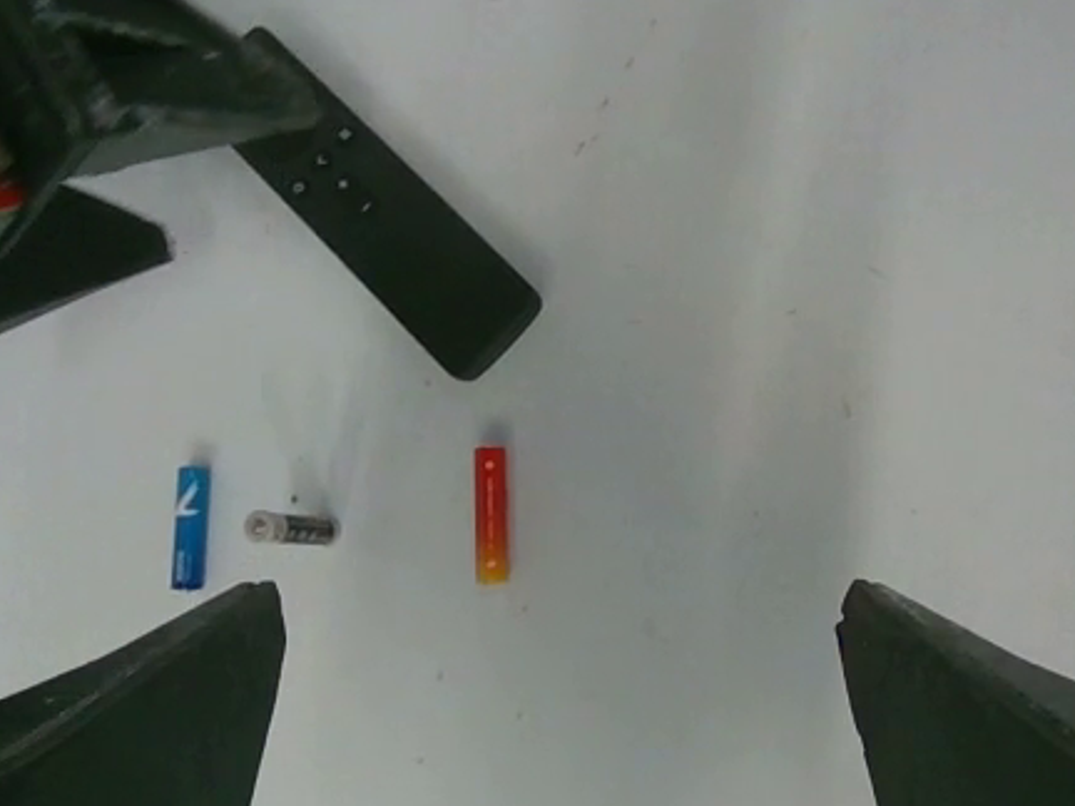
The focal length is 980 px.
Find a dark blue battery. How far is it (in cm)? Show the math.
Location: (192, 508)
Edges: (187, 591), (195, 467)
Span in pixels = √((195 − 187)² + (591 − 467)²) = 124 px
Actual span ≈ 4.3 cm
Distance = focal length × actual span / span in pixels = 980 × 4.3 / 124 = 34.0 cm
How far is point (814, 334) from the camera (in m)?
0.291
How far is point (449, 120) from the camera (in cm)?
33.0
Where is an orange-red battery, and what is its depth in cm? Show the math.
Location: (491, 471)
Edges: (492, 449), (492, 583)
Span in pixels = 583 − 449 = 134 px
Actual span ≈ 4.2 cm
Distance = focal length × actual span / span in pixels = 980 × 4.2 / 134 = 30.7 cm
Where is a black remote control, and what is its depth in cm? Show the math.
Location: (459, 297)
Edges: (327, 242), (404, 165)
Span in pixels = √((404 − 327)² + (242 − 165)²) = 109 px
Actual span ≈ 3.6 cm
Distance = focal length × actual span / span in pixels = 980 × 3.6 / 109 = 32.4 cm
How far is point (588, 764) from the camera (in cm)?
30.0
